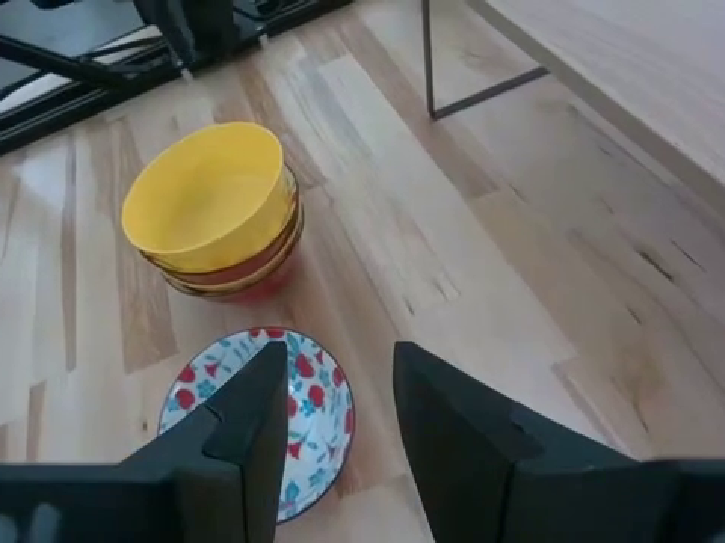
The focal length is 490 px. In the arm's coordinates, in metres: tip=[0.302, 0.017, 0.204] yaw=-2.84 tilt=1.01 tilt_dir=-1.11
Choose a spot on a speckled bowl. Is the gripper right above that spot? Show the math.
Speckled bowl: pixel (317, 404)
Going straight down, the gripper lands at: (406, 528)
Gap right in the image ≈ -0.046 m
Gap up in the image ≈ 0.071 m
Image right, in the arm's axes = (cos(yaw), sin(yaw)) = (cos(-2.84), sin(-2.84)) = (-0.955, -0.297)
Image up, in the arm's axes = (-sin(yaw), cos(yaw)) = (0.297, -0.955)
Move = gap right × image right + gap up × image up = -0.046 × (-0.955, -0.297) + 0.071 × (0.297, -0.955) = (0.065, -0.054) m
Goal = tip + move = (0.302, 0.017) + (0.065, -0.054) = (0.367, -0.037) m
Distance to move = √(0.065² + (-0.054)²) = 0.085 m
Lined up (within 0.02 m)? 0.085 ≥ 0.02, so no
